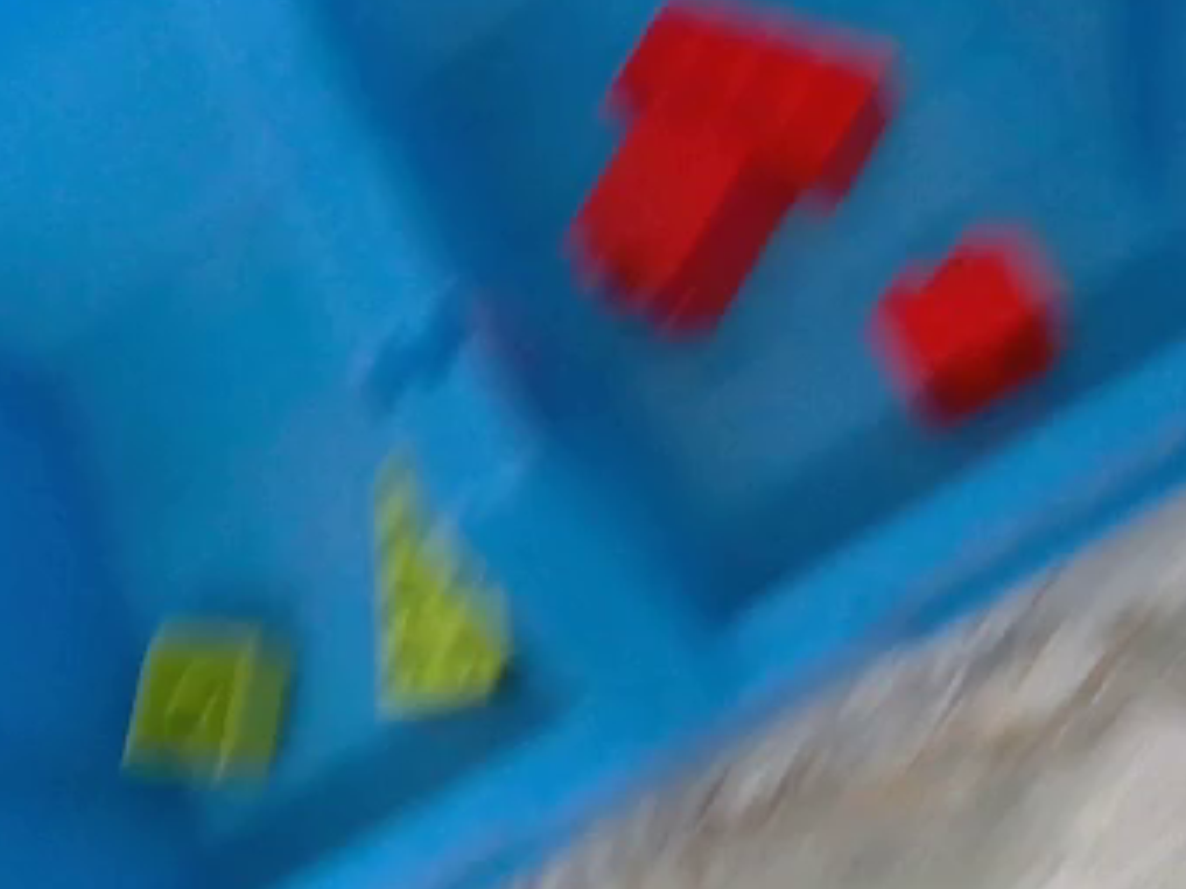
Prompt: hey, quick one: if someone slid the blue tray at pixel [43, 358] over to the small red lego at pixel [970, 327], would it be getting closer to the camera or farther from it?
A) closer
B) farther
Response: A

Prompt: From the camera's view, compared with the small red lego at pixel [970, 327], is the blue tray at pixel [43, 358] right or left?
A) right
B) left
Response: B

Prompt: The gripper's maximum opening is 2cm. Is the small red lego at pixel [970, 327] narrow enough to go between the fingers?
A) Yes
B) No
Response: B

